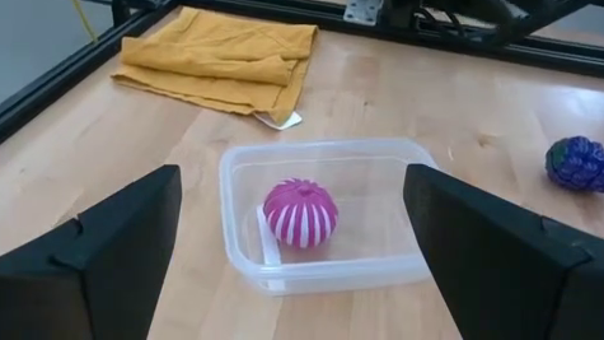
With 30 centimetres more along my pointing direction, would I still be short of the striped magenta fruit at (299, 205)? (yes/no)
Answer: no
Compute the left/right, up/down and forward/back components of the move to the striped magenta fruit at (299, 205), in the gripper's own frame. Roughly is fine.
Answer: right 2 centimetres, down 11 centimetres, forward 17 centimetres
